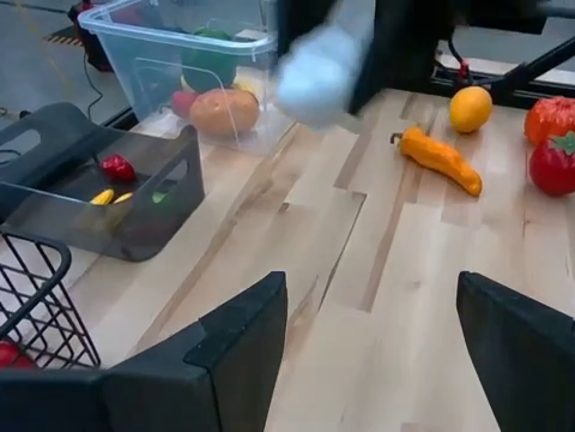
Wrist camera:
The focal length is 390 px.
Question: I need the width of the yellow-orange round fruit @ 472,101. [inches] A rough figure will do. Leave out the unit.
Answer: 2

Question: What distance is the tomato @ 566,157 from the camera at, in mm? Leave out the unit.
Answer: 420

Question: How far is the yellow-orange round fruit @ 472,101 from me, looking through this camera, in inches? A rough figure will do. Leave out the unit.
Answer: 21

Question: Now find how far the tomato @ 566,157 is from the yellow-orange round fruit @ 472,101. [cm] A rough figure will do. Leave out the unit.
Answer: 16

